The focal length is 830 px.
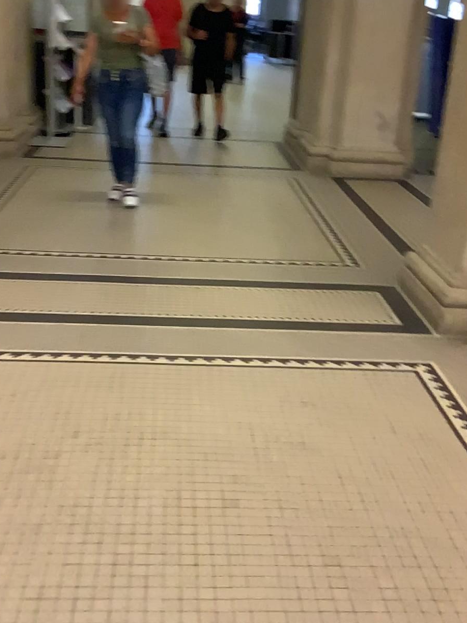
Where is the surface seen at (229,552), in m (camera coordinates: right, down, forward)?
(-0.01, 0.66, 2.32)

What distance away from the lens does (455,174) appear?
3.98 m

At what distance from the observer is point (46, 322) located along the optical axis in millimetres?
3783

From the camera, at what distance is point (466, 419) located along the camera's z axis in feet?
10.3

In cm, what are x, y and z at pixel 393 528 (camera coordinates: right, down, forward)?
(47, 63, 247)

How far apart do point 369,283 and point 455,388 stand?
1.25 m

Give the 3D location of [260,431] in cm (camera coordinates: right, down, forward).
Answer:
(10, 43, 298)

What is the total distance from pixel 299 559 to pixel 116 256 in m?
2.68

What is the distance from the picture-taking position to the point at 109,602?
2100 millimetres

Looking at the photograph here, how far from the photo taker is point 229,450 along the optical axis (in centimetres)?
284

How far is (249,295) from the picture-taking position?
426cm

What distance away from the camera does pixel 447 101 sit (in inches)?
155

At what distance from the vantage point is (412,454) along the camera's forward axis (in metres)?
2.89

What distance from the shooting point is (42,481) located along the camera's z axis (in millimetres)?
2578

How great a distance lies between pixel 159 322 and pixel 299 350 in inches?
26.9
